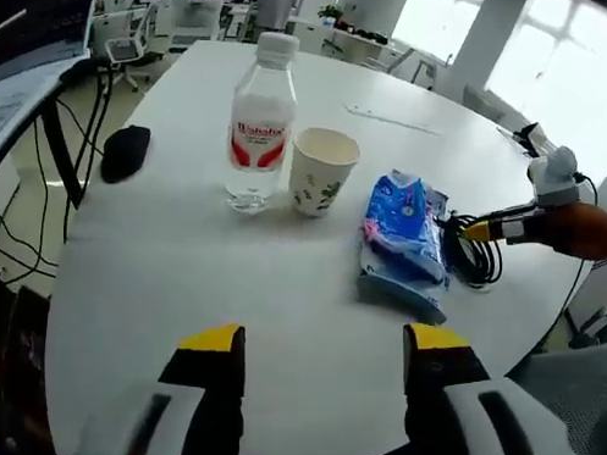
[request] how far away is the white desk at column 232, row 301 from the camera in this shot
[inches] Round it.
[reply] 8 in
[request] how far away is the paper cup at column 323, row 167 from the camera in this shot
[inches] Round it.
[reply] 9 in
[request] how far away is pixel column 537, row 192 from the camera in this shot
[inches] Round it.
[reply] 9 in
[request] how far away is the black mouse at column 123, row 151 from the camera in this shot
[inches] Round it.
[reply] 10 in
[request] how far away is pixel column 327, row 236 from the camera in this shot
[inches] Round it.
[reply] 11 in
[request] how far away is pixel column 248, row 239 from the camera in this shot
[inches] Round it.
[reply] 10 in
